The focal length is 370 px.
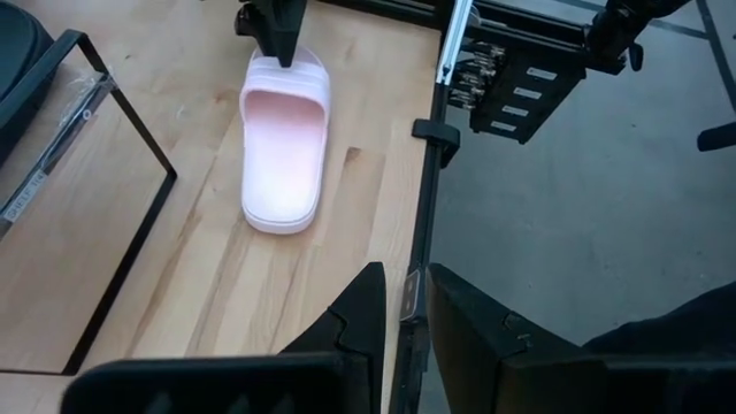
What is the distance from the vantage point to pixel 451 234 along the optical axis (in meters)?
1.243

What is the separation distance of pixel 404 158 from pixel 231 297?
251 millimetres

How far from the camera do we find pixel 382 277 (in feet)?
0.307

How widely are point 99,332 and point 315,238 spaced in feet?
0.684

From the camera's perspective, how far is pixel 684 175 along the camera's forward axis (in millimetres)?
1536

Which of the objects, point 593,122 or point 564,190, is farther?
point 593,122

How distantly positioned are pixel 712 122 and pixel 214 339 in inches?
89.80

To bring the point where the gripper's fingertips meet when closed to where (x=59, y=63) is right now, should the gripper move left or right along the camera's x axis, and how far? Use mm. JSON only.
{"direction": "left", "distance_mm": 201}

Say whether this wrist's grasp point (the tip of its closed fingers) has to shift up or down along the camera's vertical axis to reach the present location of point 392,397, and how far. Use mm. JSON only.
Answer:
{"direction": "down", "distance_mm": 149}

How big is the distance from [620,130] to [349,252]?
168.2cm

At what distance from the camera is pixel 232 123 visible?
44.4 centimetres

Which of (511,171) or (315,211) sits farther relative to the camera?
(511,171)

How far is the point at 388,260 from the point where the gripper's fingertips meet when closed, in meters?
0.287

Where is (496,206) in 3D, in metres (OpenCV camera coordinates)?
(0.444, -0.015, 1.322)

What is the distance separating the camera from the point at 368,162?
448 millimetres

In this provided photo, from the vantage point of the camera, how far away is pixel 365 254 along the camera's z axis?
394mm

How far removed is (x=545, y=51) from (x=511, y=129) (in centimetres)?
16.2

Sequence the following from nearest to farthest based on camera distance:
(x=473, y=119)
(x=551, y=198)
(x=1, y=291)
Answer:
(x=1, y=291), (x=473, y=119), (x=551, y=198)

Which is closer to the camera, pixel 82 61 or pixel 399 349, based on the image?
pixel 82 61

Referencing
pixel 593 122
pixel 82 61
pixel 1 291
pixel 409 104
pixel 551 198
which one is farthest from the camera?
pixel 593 122

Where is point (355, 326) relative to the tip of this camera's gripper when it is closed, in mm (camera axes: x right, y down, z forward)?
(-13, 2, -42)

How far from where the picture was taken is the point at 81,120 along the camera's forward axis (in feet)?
0.813

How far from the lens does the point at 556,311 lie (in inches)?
46.48

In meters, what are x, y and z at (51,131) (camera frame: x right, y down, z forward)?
(-0.205, -0.050, 0.236)

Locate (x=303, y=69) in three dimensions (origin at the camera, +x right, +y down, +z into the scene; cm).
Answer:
(-7.9, -16.4, 43.2)

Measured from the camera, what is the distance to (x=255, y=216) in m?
0.374

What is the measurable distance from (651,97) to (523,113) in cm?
155.9
